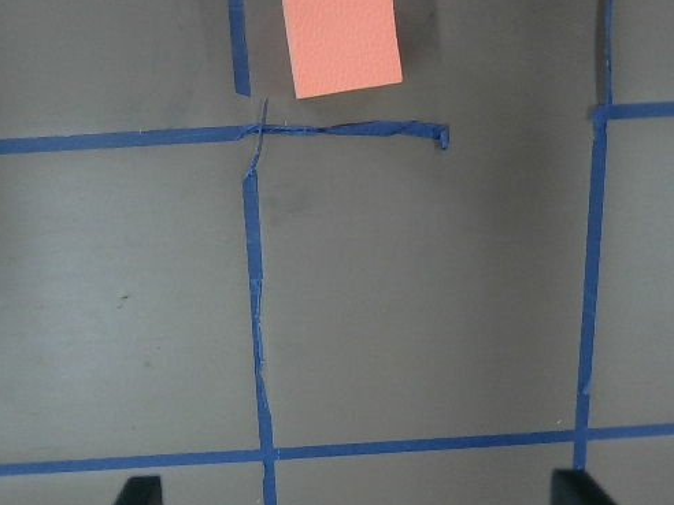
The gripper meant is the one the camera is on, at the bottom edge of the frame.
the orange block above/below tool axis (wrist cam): 16.4 cm up
